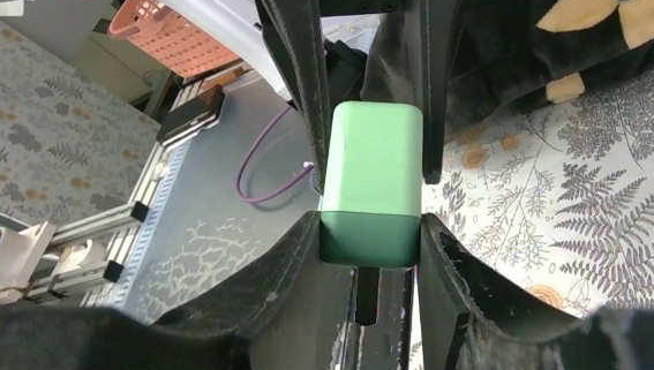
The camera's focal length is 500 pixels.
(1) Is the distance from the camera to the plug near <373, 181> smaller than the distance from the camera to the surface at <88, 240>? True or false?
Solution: true
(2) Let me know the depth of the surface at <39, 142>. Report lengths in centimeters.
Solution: About 212.7 cm from the camera.
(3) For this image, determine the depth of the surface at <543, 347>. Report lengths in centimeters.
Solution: It's roughly 4.1 cm from the lens.
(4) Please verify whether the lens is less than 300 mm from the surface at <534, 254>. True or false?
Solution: false
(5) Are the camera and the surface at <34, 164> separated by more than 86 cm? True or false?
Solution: true
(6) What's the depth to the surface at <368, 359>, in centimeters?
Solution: The camera is 45.8 cm from the surface at <368, 359>.
